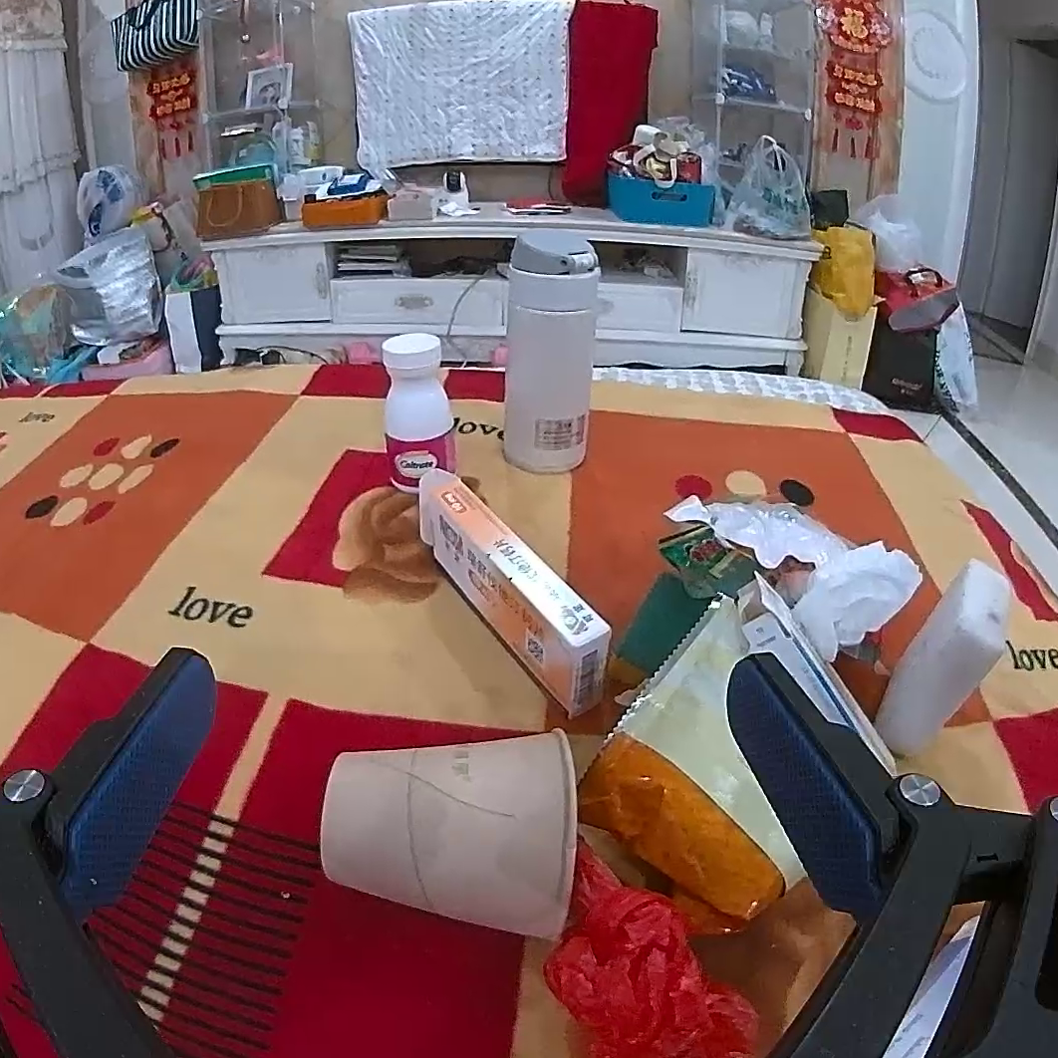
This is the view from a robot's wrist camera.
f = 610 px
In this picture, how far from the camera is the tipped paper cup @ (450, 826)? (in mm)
The range from the camera to the tipped paper cup @ (450, 826) is 185 mm.
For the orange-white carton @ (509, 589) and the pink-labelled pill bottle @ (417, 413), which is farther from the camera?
Of the orange-white carton @ (509, 589) and the pink-labelled pill bottle @ (417, 413), the camera is farther from the pink-labelled pill bottle.
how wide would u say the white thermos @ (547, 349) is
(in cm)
The width across the white thermos @ (547, 349) works out to 6.3 cm.
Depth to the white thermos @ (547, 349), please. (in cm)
Seen from the camera, the white thermos @ (547, 349) lies at a depth of 42.0 cm.
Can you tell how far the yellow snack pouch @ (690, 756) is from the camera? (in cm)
The range from the camera to the yellow snack pouch @ (690, 756) is 19.2 cm.
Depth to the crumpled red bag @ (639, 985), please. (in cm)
The distance between the lens and the crumpled red bag @ (639, 985) is 13.4 cm.
